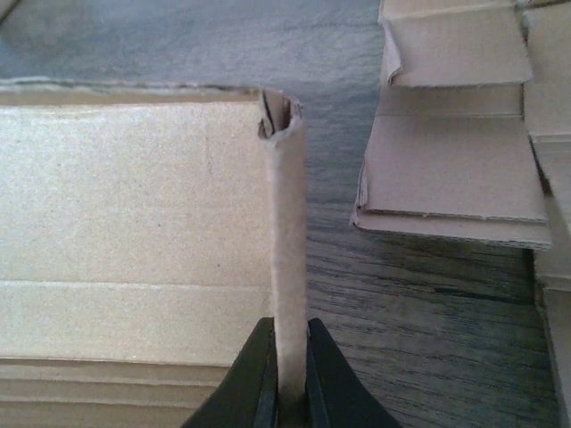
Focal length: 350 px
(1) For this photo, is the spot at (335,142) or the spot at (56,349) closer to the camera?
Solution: The spot at (56,349) is closest.
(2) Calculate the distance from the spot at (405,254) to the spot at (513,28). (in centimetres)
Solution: Roughly 9.8 cm in a straight line.
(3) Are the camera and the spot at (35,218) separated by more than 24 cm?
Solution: no
